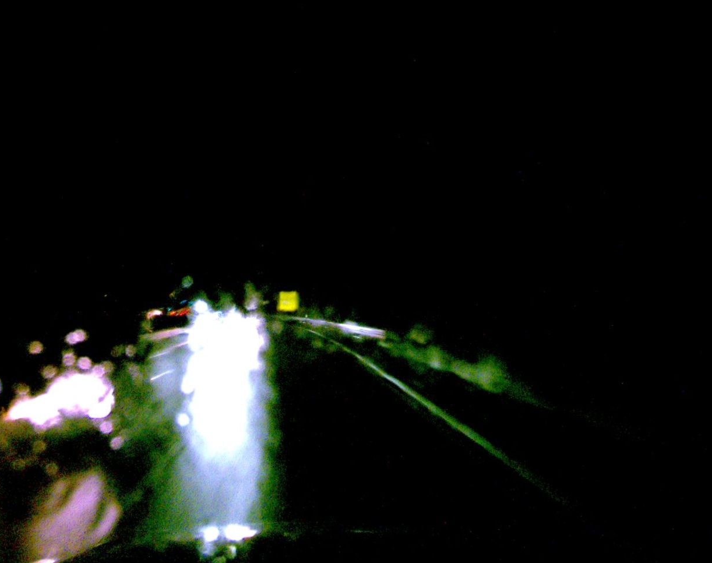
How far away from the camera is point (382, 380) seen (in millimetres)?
12319

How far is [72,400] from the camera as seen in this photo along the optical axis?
666 centimetres

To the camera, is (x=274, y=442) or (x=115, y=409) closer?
(x=274, y=442)

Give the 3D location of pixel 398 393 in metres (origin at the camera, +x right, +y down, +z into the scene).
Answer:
(0.79, 2.06, 10.60)

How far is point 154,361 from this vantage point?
8.97 metres

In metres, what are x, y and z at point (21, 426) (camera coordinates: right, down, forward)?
(-4.02, 1.73, 6.39)

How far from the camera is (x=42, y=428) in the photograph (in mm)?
6484

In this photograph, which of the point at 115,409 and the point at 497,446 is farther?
the point at 115,409

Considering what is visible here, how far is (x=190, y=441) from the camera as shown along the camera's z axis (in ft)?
22.2

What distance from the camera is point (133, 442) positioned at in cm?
679

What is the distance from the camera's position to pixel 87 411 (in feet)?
21.8

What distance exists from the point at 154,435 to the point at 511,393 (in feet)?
16.1

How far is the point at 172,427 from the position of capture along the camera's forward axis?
7355 mm

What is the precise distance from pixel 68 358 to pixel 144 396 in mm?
1678

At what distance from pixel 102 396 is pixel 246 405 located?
288 cm

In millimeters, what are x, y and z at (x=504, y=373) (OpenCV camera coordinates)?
(2175, 1340, 8527)

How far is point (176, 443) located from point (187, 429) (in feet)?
2.07

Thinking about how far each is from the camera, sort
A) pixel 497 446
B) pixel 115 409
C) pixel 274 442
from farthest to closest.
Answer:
pixel 115 409 > pixel 274 442 > pixel 497 446

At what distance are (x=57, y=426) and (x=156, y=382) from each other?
271 cm

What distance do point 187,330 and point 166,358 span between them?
225ft

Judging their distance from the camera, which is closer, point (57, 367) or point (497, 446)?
point (497, 446)

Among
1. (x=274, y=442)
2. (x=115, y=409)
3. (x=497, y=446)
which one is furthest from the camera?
(x=115, y=409)

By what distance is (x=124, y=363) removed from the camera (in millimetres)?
7744
